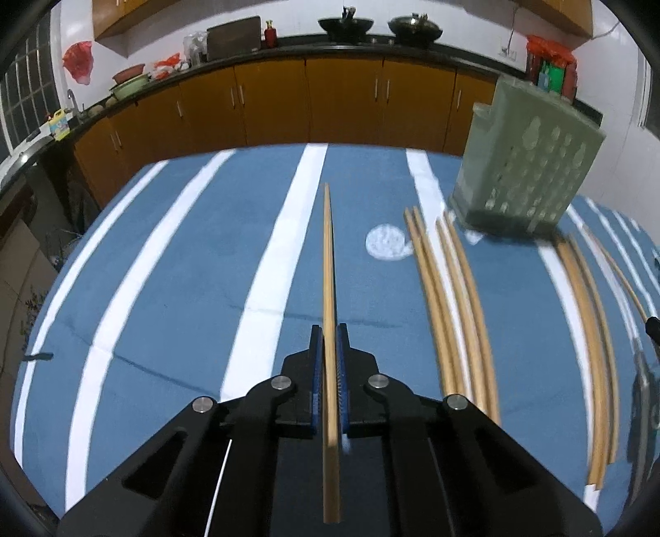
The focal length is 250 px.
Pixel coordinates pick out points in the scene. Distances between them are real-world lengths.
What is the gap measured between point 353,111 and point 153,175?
115.1cm

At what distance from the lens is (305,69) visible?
0.983 metres

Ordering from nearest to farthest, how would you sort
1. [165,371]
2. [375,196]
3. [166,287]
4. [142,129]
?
[165,371] < [166,287] < [375,196] < [142,129]

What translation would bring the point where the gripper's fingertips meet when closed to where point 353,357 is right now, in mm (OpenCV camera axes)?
(9, -3, -43)

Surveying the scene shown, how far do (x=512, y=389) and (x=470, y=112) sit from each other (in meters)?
1.451

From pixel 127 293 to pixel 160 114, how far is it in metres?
1.647

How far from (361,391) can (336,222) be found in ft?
0.550

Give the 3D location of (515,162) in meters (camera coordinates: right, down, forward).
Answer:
(0.150, -0.085, 0.151)

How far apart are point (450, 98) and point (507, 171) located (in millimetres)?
1264

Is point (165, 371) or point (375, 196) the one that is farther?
point (375, 196)

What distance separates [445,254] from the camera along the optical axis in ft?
0.633

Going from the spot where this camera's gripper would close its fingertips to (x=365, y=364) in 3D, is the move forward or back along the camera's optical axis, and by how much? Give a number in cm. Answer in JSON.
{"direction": "back", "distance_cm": 4.7}

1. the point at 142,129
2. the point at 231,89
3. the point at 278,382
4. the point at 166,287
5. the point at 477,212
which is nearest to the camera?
the point at 278,382

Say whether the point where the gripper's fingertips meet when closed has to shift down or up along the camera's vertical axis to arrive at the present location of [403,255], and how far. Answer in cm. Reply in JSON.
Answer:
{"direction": "up", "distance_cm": 4.5}

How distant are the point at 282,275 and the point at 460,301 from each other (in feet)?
0.428

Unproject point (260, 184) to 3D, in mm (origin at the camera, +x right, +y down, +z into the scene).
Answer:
(-75, -91, 261)

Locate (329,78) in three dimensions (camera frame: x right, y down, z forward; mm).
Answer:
(2, -948, 1017)

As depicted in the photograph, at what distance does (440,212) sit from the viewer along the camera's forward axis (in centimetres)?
23.0

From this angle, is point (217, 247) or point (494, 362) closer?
point (494, 362)

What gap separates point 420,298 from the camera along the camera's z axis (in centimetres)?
16.9

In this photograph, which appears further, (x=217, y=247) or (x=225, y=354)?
(x=217, y=247)

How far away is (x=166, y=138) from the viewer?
1.273 m

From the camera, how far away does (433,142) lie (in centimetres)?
122.7

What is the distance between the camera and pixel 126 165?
3.725ft

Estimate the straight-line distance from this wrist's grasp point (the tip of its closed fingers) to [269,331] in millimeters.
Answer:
45

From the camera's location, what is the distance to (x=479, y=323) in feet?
0.491

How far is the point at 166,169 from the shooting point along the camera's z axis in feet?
1.037
